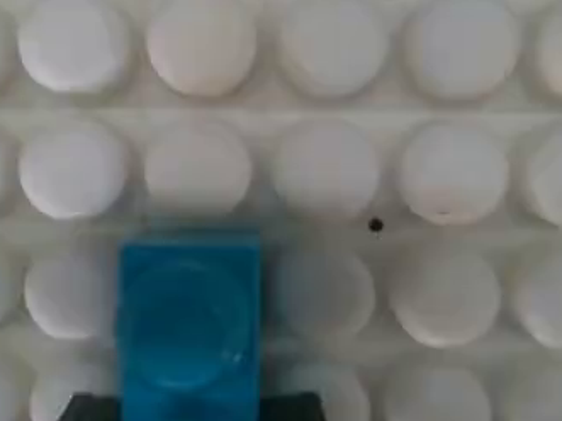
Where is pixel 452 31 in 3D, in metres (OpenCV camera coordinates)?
(0.041, -0.043, 0.159)

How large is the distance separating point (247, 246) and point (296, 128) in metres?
0.042

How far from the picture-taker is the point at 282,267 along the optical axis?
6.60 inches

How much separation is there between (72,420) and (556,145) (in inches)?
5.06

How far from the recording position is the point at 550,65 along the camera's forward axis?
16.2 centimetres

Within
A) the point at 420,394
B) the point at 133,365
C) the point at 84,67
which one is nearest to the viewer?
the point at 133,365

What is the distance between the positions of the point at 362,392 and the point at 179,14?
10.8 cm

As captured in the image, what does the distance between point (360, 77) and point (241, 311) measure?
0.066 m

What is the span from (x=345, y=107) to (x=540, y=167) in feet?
0.164

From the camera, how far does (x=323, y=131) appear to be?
0.162m

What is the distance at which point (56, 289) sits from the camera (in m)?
0.163

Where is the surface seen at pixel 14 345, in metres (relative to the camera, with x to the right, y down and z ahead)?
(-0.071, 0.036, 0.171)

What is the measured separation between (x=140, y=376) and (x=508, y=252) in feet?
0.334

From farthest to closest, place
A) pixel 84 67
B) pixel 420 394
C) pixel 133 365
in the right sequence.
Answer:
1. pixel 420 394
2. pixel 84 67
3. pixel 133 365

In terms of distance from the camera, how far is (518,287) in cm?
17.4

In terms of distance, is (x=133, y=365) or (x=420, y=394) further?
(x=420, y=394)

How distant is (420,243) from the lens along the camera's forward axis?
173 mm

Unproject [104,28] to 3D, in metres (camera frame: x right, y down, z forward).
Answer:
(-0.043, -0.044, 0.157)

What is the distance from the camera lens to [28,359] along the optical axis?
0.171 metres

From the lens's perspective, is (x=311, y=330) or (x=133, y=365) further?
(x=311, y=330)

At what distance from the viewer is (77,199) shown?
0.160 meters

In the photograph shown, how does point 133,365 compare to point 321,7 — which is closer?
point 133,365

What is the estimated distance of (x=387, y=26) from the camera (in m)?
0.163
